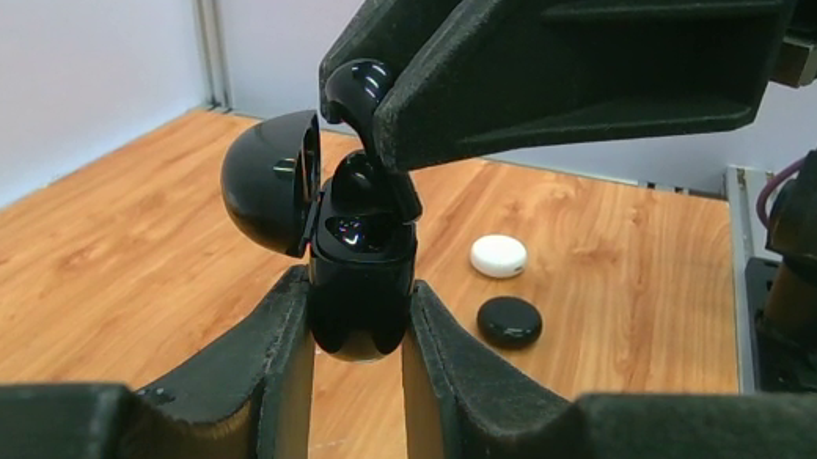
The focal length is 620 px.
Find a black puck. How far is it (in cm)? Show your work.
Pixel: (511, 323)
Edges: (478, 323), (541, 323)
Apparent size = 541 - 478 = 63 px
Actual size ≈ 4.6 cm
Distance from the camera = focal length * actual size / apparent size = 620 * 4.6 / 63 = 45.3 cm
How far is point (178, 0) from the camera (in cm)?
88.2
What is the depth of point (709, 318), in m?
0.48
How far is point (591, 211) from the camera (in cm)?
63.3
